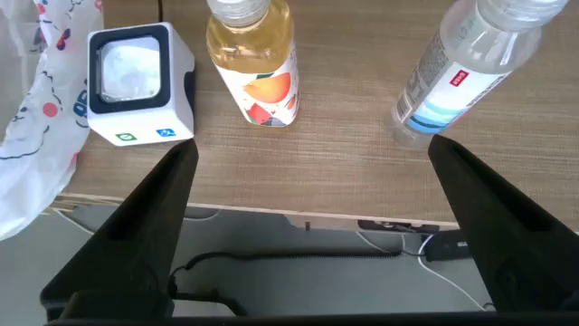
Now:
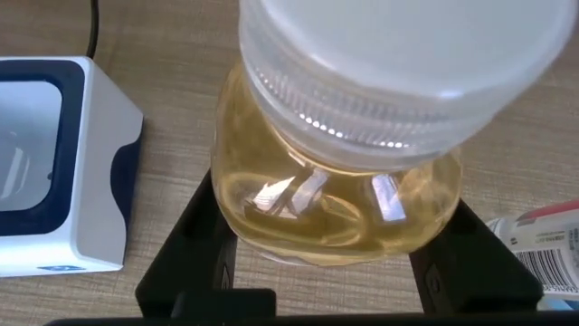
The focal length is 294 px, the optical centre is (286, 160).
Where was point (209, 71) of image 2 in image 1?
hidden
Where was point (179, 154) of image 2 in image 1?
[217, 78]
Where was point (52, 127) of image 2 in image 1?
[156, 59]
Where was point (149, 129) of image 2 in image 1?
[199, 66]
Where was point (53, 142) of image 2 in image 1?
[157, 66]
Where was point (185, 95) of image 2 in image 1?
hidden
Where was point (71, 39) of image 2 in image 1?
[146, 17]
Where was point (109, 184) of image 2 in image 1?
[184, 89]
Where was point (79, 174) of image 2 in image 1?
[172, 78]
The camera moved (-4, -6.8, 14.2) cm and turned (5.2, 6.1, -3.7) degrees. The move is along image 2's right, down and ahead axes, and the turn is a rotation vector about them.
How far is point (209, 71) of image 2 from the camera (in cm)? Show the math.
Match in image 1: hidden, so can't triangulate
Depth: about 23.1 cm
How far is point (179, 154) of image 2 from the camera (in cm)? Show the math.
Match in image 1: (217, 78)
Lens distortion: small
Without the rotation = (217, 78) rotated by (-5.2, -6.1, 3.7) degrees = (190, 99)
Disparity in y = 99 - 154 = -55 px
Pixels from centre = 99 - 160 = -61 px
Depth = (focal length * move down - pixels from centre * move ahead) / disparity = (294 * (-6.8) - (-61) * 14.2) / (-55) = (-1999.2 - (-866.2)) / (-55) = -1133 / (-55) = 20.6 cm
